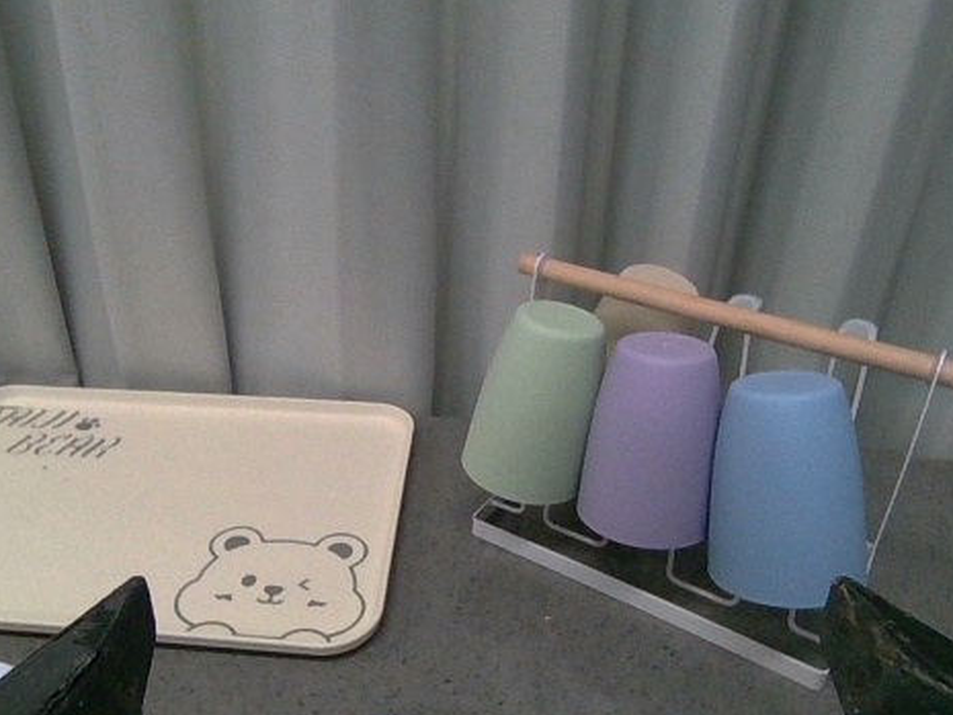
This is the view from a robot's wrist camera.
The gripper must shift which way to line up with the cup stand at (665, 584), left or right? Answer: Right.
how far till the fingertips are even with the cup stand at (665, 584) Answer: About 30.1 centimeters.
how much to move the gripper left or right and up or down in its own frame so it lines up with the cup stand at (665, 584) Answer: 14.8 centimeters right and 26.6 centimeters down.
